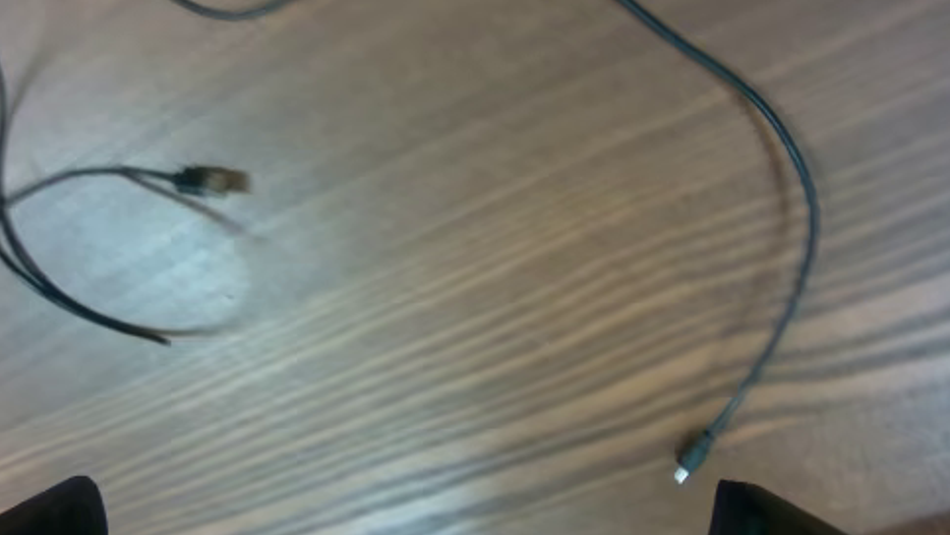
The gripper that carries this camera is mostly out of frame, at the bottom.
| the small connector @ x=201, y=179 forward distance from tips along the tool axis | 0.26 metres |
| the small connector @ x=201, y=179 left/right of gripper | Left |
